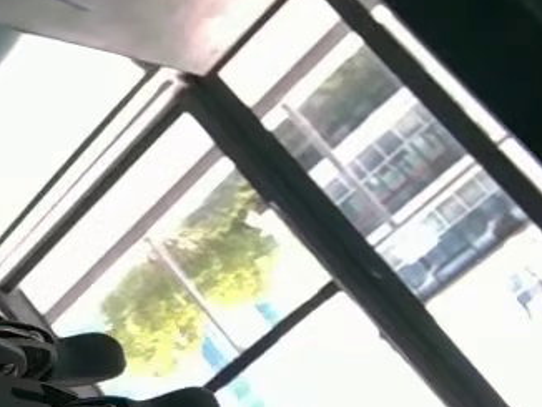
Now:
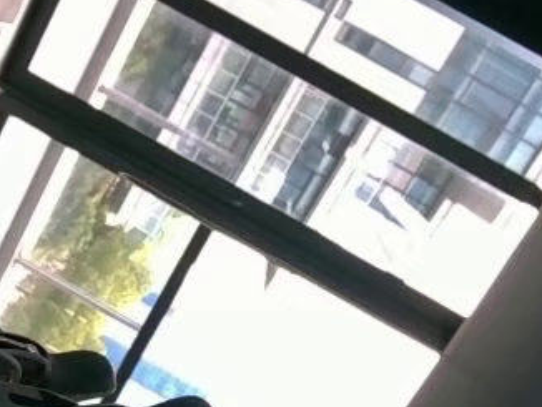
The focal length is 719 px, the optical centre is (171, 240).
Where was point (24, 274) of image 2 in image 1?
[146, 254]
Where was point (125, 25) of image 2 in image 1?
[326, 55]
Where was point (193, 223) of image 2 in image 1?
[323, 273]
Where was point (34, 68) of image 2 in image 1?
[223, 75]
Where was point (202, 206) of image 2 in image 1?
[335, 259]
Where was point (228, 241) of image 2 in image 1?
[351, 306]
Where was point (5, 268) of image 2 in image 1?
[129, 250]
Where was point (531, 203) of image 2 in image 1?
out of view
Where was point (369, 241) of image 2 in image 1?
[498, 362]
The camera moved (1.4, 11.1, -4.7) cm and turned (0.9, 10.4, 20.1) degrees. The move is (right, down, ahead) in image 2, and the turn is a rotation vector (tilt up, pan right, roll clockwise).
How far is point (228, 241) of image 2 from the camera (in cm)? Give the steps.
In image 1: (351, 306)
Lens distortion: small
With the camera's turn undone = (351, 306) rotated by (-0.9, -10.4, -20.1) degrees = (233, 273)
Parallax in y = 273 - 241 = 32 px
Pixels from centre = 273 - 240 = 33 px
Depth = (focal length * move down - pixels from centre * move ahead) / parallax = (719 * 11.1 - 33 * (-4.7)) / 32 = (7980.9 - (-155.1)) / 32 = 8136 / 32 = 254.2 cm
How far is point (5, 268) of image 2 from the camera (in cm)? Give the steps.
In image 1: (129, 250)
Lens distortion: small
With the camera's turn undone = (129, 250) rotated by (-0.9, -10.4, -20.1) degrees = (6, 299)
Parallax in y = 299 - 268 = 31 px
Pixels from centre = 299 - 240 = 59 px
Depth = (focal length * move down - pixels from centre * move ahead) / parallax = (719 * 11.1 - 59 * (-4.7)) / 31 = (7980.9 - (-277.3)) / 31 = 8258.2 / 31 = 266.4 cm
